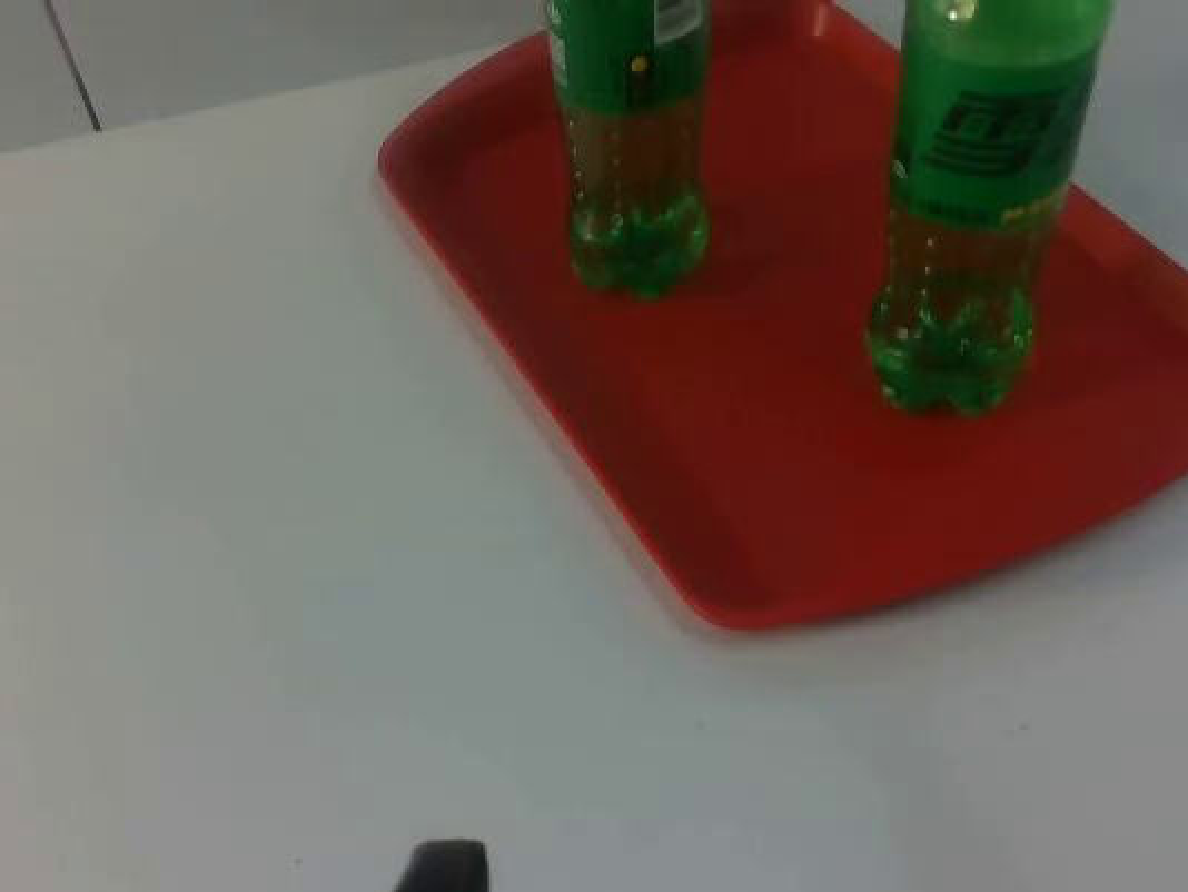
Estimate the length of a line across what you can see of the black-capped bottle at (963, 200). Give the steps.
Physical size ≈ 5.7 cm
Endpoints: (888, 191), (1060, 212)
Size in pixels = √((1060 - 888)² + (212 - 191)²) = 173 px
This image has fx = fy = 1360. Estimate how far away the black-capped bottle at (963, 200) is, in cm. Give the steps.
Distance from the camera = focal length · physical size / size in pixels = 1360 · 5.7 / 173 = 44.8 cm
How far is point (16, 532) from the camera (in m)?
0.54
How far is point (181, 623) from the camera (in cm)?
50.3
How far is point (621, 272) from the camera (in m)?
0.58
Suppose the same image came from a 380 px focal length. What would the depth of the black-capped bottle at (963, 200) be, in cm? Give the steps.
Distance from the camera = focal length · physical size / size in pixels = 380 · 5.7 / 173 = 12.5 cm
